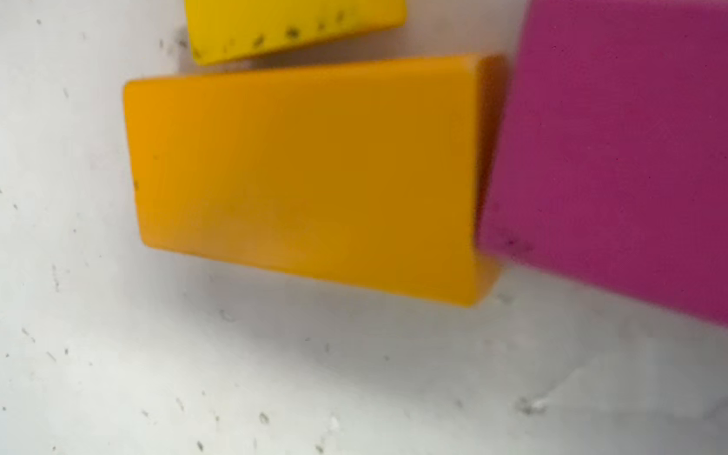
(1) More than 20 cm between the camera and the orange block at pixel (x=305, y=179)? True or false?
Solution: False
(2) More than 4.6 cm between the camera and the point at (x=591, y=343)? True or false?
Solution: True
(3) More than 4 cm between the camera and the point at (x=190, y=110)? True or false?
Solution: True
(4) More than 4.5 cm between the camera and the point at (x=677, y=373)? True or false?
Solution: True
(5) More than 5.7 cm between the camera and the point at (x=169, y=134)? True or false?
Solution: True
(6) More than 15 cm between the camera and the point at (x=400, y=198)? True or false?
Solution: False
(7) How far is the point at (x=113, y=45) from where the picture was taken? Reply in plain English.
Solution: The camera sees the point at (x=113, y=45) at a depth of 11.5 cm.
